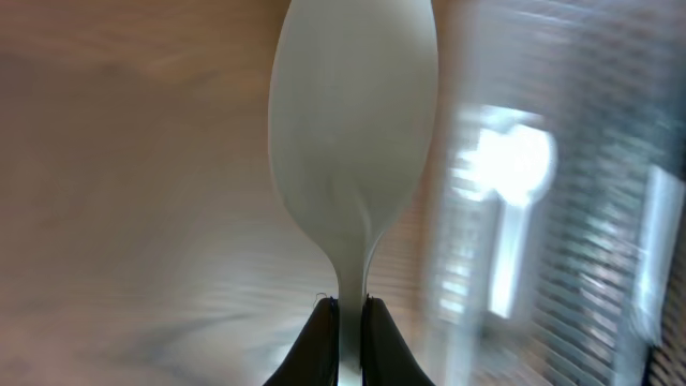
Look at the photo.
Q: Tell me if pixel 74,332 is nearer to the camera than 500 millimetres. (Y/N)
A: Y.
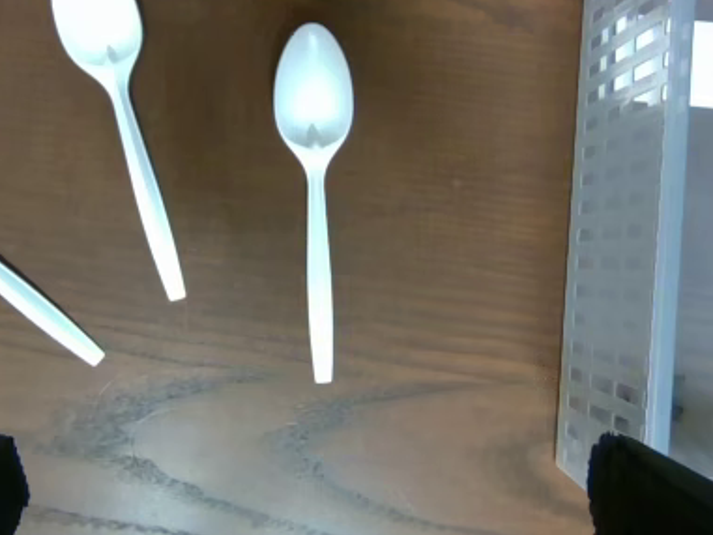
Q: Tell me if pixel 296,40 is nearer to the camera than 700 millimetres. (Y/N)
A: Y.
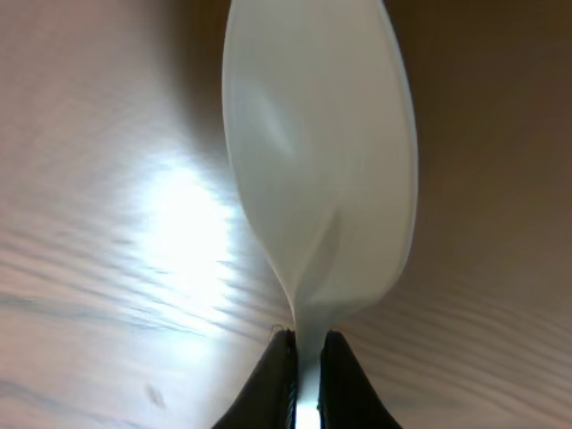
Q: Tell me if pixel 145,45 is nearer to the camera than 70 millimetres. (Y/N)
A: N.
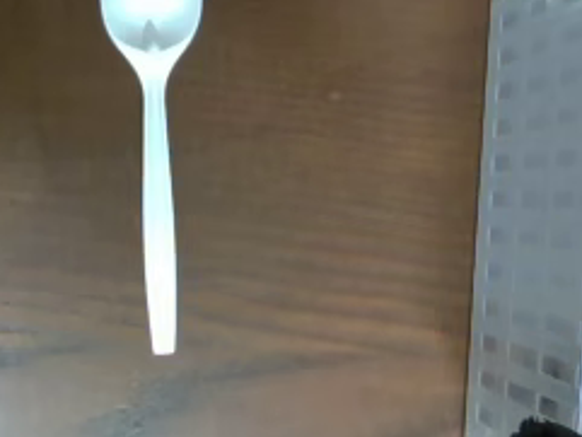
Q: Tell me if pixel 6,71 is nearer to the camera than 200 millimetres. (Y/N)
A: N.
